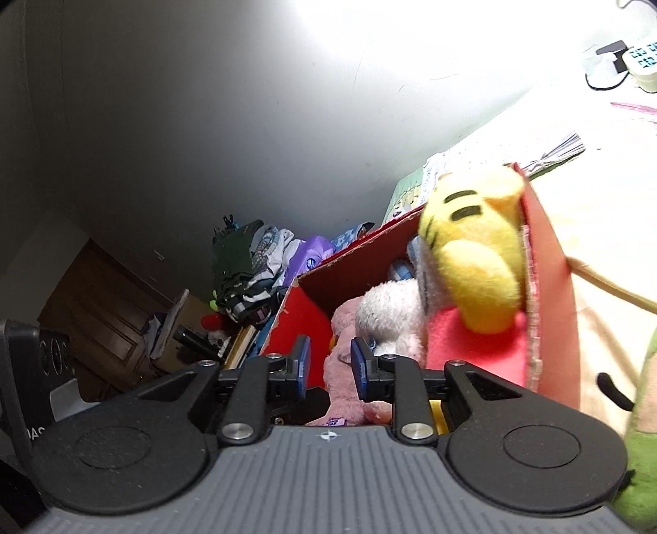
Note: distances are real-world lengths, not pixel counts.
Checking: how far is the spot at (419,344) from the spot at (488,127)? Roughly 18.0 in.
Estimate how far from the lens the spot at (203,267) is. Roughly 58.7 in.
how about the spot at (183,266), is it farther than 100 in from the camera
Reply YES or NO. NO.
need distance the spot at (457,261) to the spot at (341,256) Roughly 7.9 in.
